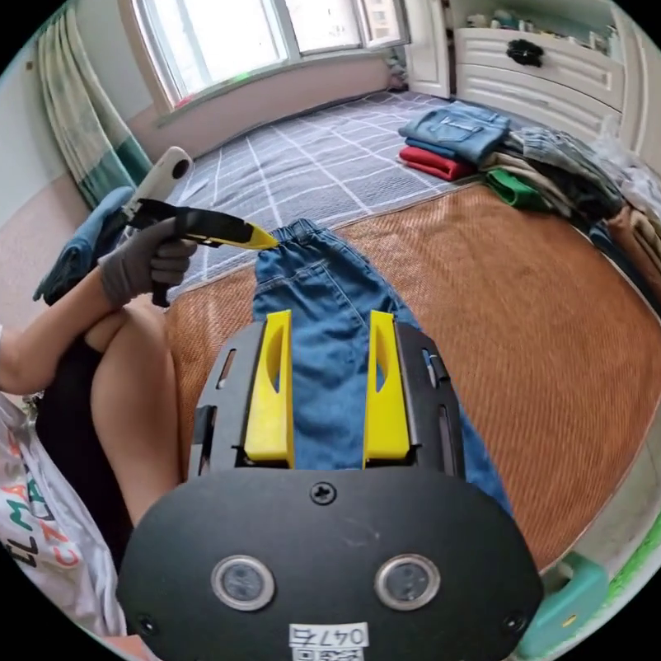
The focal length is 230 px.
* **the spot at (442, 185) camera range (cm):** 49.7
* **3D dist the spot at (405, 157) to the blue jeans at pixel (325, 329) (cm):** 63.0
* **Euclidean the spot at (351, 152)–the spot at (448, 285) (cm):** 72.6
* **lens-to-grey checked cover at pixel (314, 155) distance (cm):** 76.6
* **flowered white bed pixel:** not in this picture
